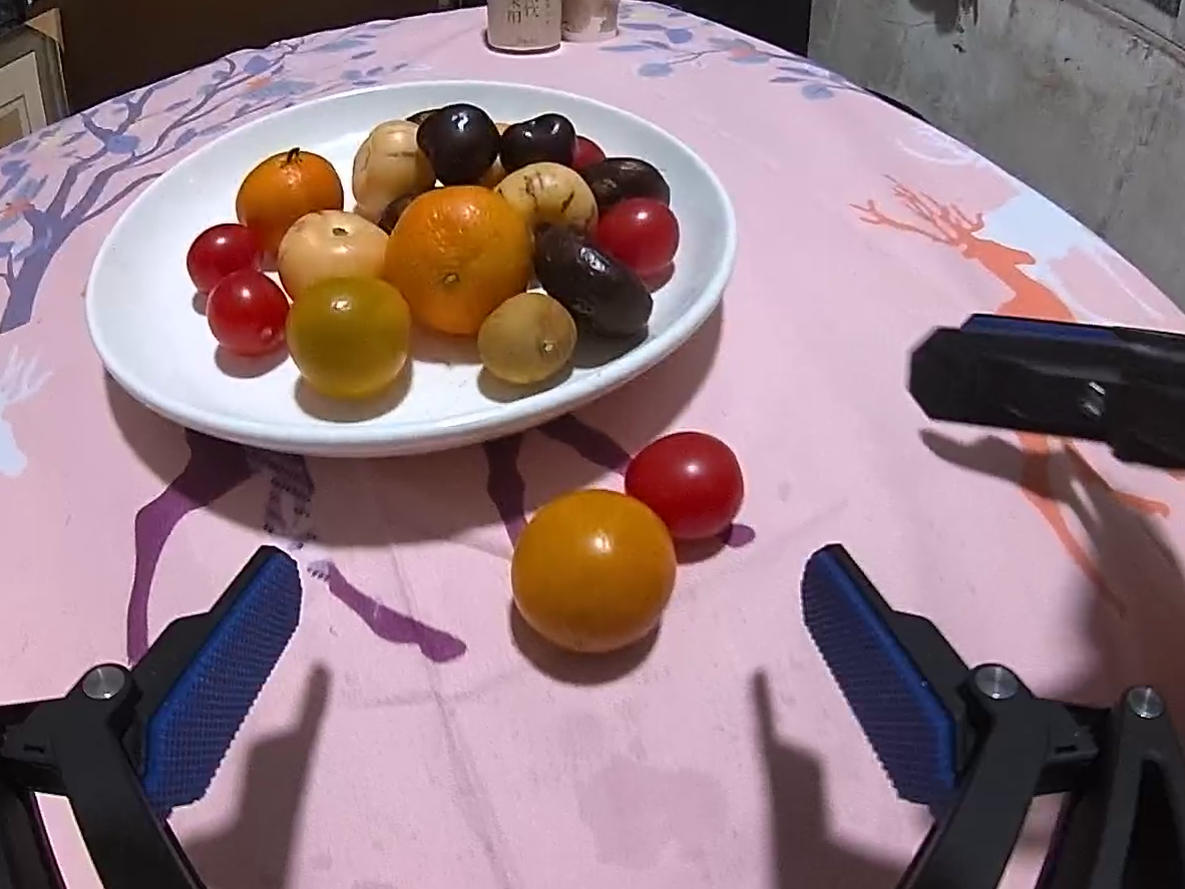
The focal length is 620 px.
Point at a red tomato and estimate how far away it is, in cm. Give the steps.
Position in the image: (683, 484)
Edge pixels: (650, 443), (732, 524)
Size in the image = sqrt((732 - 650)**2 + (524 - 443)**2) = 115 px
Real size ~ 3.0 cm
Distance = focal length * real size / size in the image = 620 * 3.0 / 115 = 16.2 cm
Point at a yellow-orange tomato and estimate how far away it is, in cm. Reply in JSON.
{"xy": [593, 569], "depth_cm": 12.1}
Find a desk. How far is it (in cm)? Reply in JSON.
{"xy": [811, 244], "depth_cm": 26.9}
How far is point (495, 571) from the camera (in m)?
0.155
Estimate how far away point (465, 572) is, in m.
0.154
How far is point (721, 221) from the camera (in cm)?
21.6
